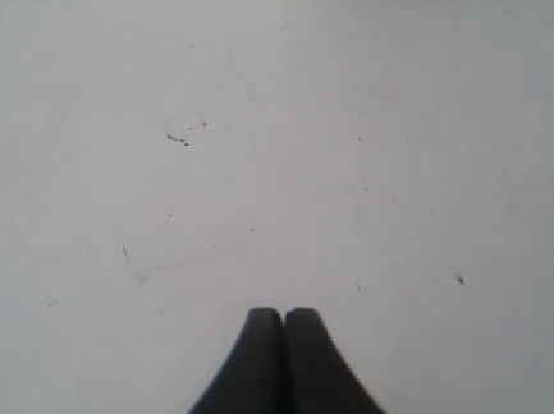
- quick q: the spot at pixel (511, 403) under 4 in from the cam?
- No.
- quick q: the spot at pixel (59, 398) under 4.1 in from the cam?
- No.
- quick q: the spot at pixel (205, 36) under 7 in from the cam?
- No.
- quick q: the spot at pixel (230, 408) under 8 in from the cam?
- Yes.
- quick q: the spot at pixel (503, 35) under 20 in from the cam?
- Yes.
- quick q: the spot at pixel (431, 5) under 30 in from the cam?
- Yes.
